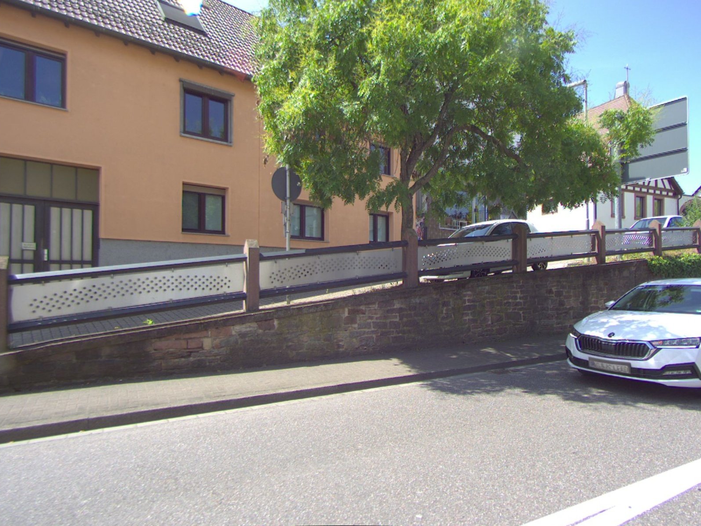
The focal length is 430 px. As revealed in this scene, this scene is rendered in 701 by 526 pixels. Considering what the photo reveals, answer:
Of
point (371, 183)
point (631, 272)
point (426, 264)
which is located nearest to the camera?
point (371, 183)

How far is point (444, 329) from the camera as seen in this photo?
8471mm

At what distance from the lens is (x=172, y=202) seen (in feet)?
37.5

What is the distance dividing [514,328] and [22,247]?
11.0 meters

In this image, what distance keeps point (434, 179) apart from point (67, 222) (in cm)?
857

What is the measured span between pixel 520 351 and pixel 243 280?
205 inches

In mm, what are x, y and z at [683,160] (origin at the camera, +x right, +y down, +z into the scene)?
(8927, -2637, 11649)

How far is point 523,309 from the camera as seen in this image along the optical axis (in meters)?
9.61

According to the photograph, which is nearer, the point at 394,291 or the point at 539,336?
the point at 394,291

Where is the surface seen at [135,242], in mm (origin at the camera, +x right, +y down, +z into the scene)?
(-5448, -488, 10883)

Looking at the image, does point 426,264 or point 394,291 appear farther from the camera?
point 426,264

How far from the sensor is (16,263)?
9.50 metres

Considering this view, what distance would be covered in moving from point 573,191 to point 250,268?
6.65 meters

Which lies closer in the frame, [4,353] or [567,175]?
[4,353]

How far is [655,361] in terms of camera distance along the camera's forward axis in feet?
18.4

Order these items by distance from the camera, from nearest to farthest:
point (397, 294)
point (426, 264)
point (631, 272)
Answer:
point (397, 294) → point (426, 264) → point (631, 272)

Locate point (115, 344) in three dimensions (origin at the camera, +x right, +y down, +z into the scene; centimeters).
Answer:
(-307, 102, 559)

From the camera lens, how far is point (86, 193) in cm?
1039

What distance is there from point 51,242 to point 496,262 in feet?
33.6

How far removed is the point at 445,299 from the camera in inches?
335

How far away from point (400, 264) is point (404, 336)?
1366 mm

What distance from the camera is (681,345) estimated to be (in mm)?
5460

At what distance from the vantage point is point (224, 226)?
1239 cm
